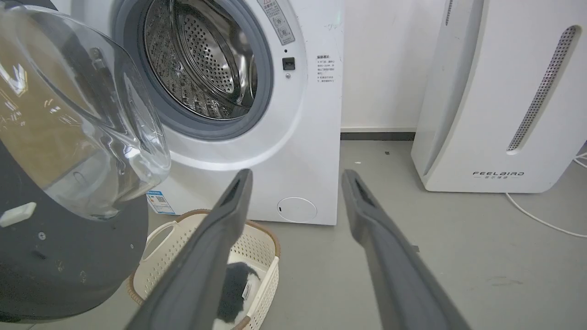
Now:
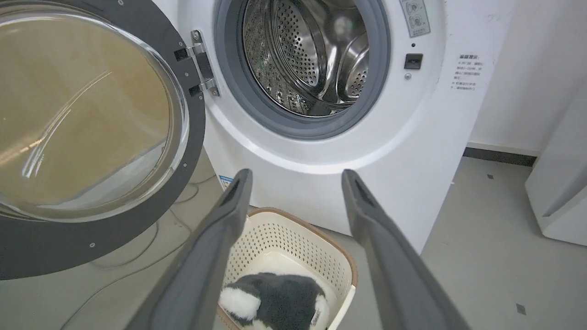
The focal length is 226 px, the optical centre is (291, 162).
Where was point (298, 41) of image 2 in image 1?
[208, 52]
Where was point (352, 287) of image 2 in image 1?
[275, 257]
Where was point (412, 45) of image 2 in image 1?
[285, 50]
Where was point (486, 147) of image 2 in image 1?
[382, 130]
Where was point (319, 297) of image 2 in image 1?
[250, 275]
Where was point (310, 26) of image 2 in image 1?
[216, 39]
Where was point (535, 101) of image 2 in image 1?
[407, 89]
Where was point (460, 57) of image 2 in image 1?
[317, 57]
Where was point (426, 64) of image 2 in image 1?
[298, 65]
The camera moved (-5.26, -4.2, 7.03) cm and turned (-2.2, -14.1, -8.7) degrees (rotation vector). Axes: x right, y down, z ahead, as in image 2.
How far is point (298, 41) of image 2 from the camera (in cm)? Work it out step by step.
In image 1: (208, 52)
Lens distortion: small
With the camera's turn undone = (208, 52) rotated by (2.2, 14.1, 8.7) degrees = (283, 40)
Shift in x = 283 - 298 = -15 px
Pixels from centre = 283 - 291 = -8 px
Depth = (focal length × move right - pixels from centre × move ahead) / shift = (226 × (-5.26) - (-8) × 7.03) / (-15) = (-1188.76 - (-56.24)) / (-15) = -1132.52 / (-15) = 75.5 cm
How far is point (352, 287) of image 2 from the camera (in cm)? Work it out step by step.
In image 1: (275, 257)
Lens distortion: small
With the camera's turn undone = (275, 257) rotated by (2.2, 14.1, 8.7) degrees = (317, 248)
Shift in y = 248 - 287 = -39 px
Pixels from centre = 248 - 162 = 86 px
Depth = (focal length × move down - pixels from centre × move ahead) / shift = (226 × (-4.2) - 86 × 7.03) / (-39) = (-949.2 - 604.58) / (-39) = -1553.78 / (-39) = 39.8 cm
